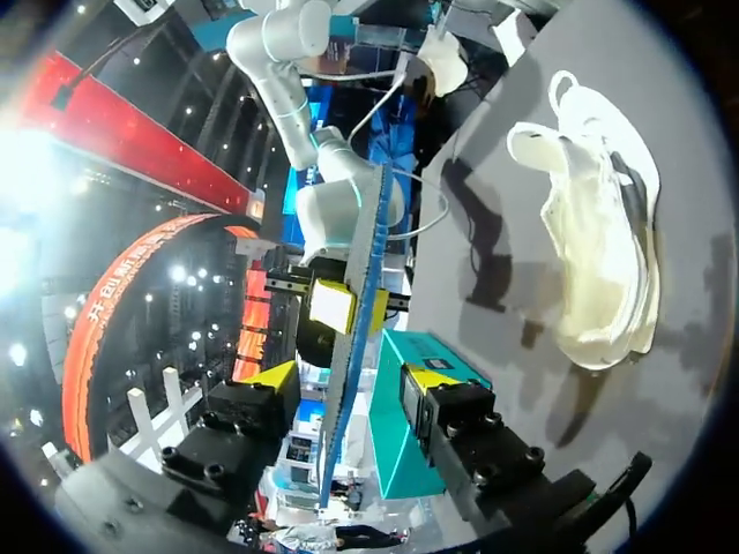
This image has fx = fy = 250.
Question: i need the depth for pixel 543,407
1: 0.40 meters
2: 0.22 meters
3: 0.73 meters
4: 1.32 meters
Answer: 2

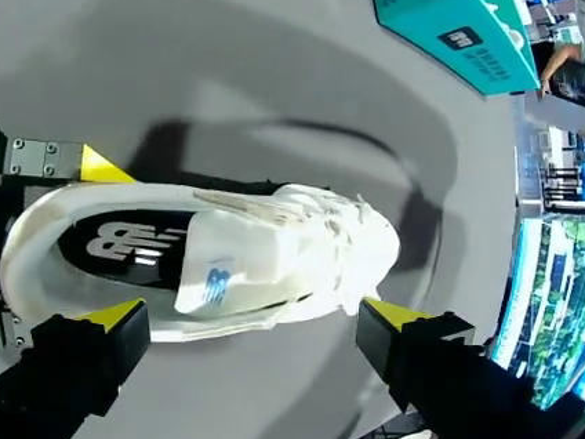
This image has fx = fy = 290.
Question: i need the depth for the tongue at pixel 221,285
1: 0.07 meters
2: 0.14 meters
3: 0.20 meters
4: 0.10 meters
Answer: 2

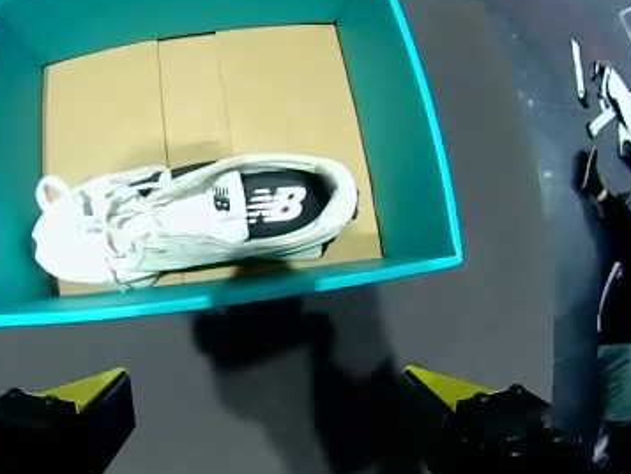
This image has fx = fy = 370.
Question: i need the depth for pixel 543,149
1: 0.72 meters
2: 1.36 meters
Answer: 2

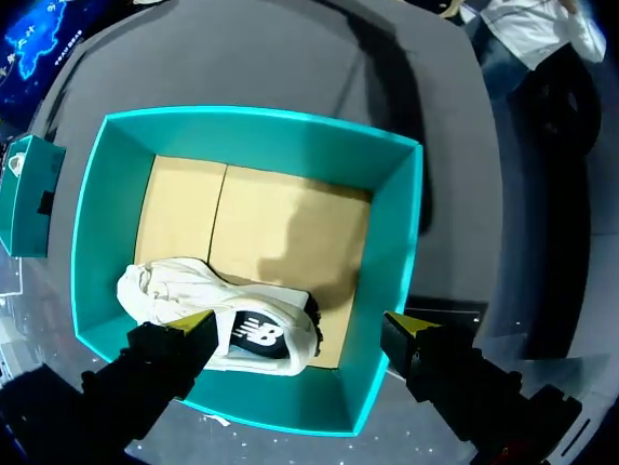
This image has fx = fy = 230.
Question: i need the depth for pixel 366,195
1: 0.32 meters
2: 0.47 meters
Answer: 1

